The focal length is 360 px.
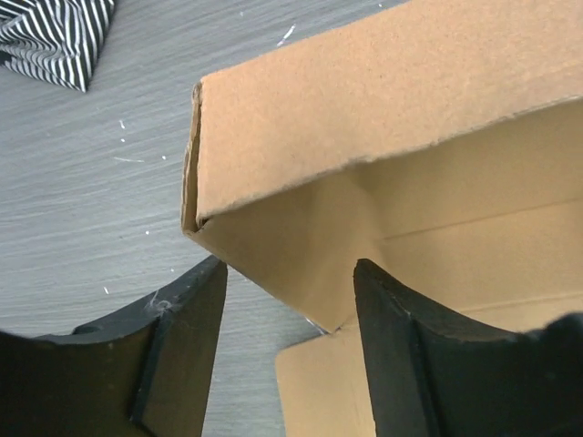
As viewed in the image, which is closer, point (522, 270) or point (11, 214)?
point (522, 270)

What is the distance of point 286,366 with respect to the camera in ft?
0.907

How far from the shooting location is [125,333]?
69 mm

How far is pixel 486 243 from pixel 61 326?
38.8cm

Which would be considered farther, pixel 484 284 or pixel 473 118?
pixel 484 284

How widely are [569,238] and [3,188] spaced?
1.782ft

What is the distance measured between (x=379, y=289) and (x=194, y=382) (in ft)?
0.200

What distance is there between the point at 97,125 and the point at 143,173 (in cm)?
8.6

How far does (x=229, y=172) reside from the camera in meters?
0.109

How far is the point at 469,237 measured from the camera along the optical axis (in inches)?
9.88

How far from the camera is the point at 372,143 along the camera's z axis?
9.6 centimetres

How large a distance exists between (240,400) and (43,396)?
10.48 inches

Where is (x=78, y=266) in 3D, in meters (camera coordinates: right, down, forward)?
(-0.213, 0.046, 0.354)

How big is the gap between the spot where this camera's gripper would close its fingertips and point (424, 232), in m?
0.149

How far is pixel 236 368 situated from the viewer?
28.9cm

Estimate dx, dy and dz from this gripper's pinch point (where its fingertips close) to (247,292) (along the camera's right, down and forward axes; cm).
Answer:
(-3.5, 4.3, 14.6)

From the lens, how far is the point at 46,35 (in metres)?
0.383

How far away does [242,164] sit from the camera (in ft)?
0.356

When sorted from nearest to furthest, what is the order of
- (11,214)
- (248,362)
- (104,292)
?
(248,362), (104,292), (11,214)

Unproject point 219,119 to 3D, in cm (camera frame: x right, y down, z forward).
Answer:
(-2.4, -3.3, 11.8)

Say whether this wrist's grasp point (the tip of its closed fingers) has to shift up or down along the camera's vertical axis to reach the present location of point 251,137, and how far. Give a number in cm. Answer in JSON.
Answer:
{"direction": "up", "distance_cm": 4.3}

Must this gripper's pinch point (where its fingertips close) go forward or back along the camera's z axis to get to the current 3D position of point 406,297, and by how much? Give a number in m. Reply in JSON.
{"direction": "back", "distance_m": 0.051}

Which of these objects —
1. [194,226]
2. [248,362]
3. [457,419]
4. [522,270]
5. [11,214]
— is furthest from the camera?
[11,214]

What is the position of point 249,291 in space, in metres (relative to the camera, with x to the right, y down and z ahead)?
(-0.035, 0.059, 0.295)

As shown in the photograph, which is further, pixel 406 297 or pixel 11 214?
pixel 11 214

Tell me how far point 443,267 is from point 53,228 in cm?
37.8

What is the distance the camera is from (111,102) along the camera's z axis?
1.219ft
